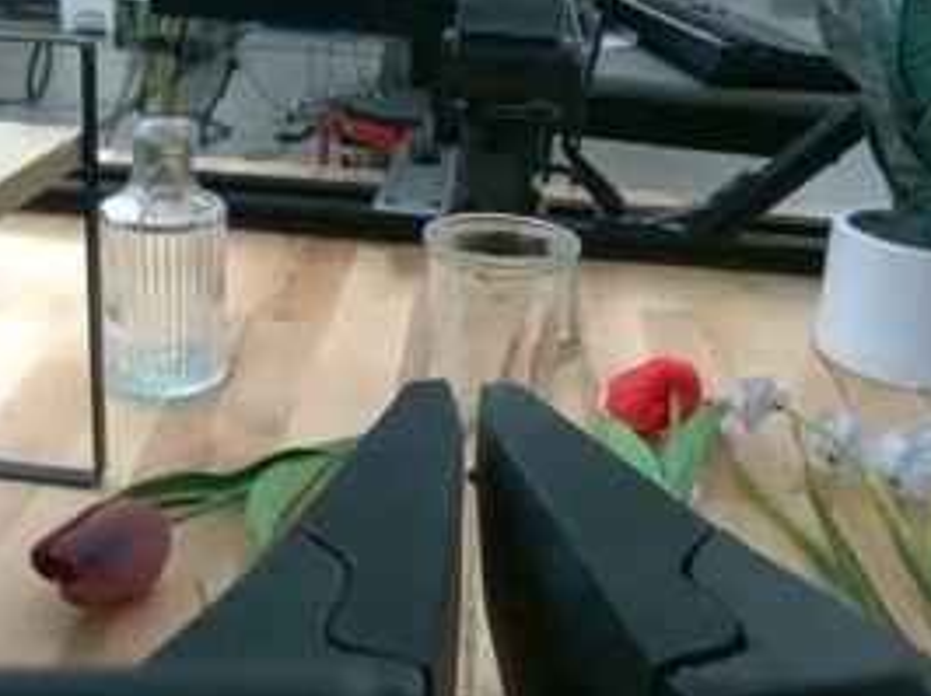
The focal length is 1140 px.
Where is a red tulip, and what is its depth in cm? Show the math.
Position in the image: (103, 557)
Endpoints: (60, 584), (165, 521)
Size in pixels = sqrt((165 - 60)^2 + (584 - 521)^2) = 122 px
Real size ≈ 3.9 cm
Distance from the camera = focal length * real size / size in pixels = 1140 * 3.9 / 122 = 36.4 cm
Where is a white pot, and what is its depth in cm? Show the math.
Position in the image: (922, 306)
Endpoints: (905, 387), (927, 248)
Size in pixels = sqrt((927 - 905)^2 + (387 - 248)^2) = 141 px
Real size ≈ 7.4 cm
Distance from the camera = focal length * real size / size in pixels = 1140 * 7.4 / 141 = 59.8 cm
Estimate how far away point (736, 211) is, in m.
0.739
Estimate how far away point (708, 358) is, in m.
0.605
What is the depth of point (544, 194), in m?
0.806
